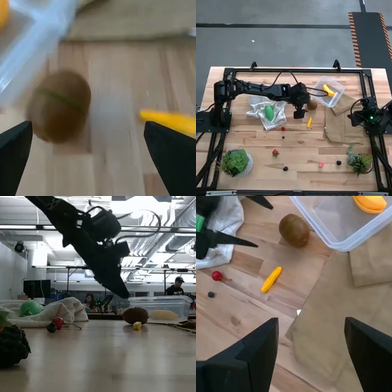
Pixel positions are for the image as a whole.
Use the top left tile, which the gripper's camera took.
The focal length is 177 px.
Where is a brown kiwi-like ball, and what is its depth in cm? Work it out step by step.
Position in the image: (60, 113)
Opposite edges: (47, 141), (70, 70)
Apparent size = sqrt((70 - 47)**2 + (141 - 70)**2) = 75 px
Actual size ~ 6.3 cm
Depth = focal length * actual size / apparent size = 177 * 6.3 / 75 = 14.9 cm
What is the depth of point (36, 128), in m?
0.15
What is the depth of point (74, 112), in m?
0.14
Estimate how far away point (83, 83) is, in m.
0.16
